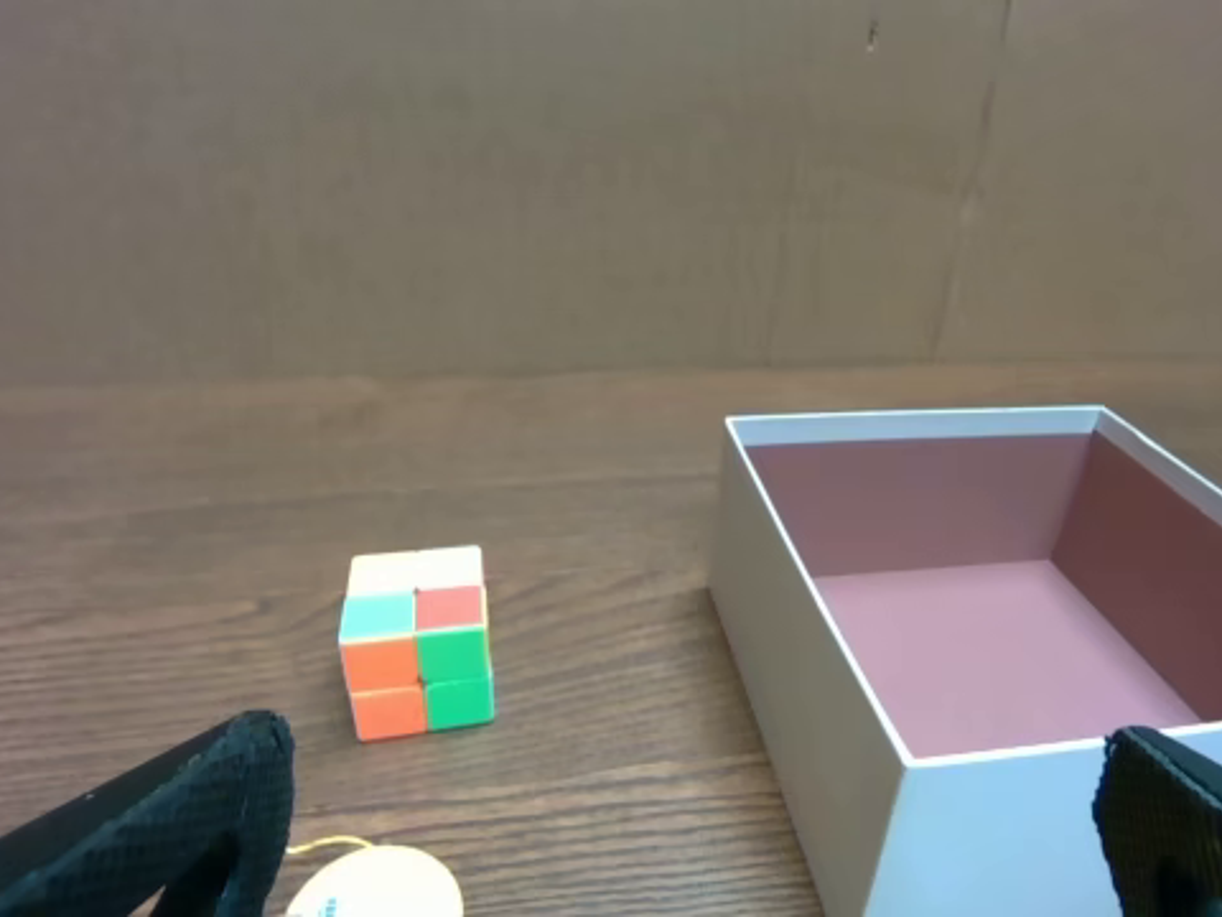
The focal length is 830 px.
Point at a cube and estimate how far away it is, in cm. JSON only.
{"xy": [411, 638], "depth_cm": 28.4}
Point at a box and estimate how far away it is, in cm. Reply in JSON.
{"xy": [999, 589], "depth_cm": 41.5}
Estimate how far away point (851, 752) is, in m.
0.24
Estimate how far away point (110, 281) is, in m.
0.52
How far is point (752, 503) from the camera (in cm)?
31.6
